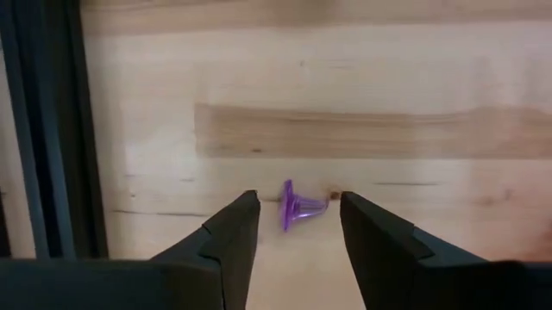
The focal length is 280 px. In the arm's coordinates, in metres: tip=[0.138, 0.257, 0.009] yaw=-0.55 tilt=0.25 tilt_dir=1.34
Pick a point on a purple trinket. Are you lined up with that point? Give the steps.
Purple trinket: pixel (300, 207)
Going straight down, the gripper lands at: (303, 194)
Gap right in the picture: about -0.002 m
Gap up in the picture: about -0.007 m
Picture right, in the arm's axes = (cos(yaw), sin(yaw)) = (cos(-0.55), sin(-0.55)) = (0.853, -0.523)
Picture up, in the arm's axes = (-sin(yaw), cos(yaw)) = (0.523, 0.853)
Move = gap right * picture right + gap up * picture up = -0.002 * (0.853, -0.523) + (-0.007) * (0.523, 0.853) = (-0.005, -0.005) m
Target = tip + move = (0.138, 0.257) + (-0.005, -0.005) = (0.133, 0.252) m
Length of the move = sqrt((-0.005)^2 + (-0.005)^2) = 0.007 m
Lined up (within 0.02 m)? 0.007 < 0.02, so yes
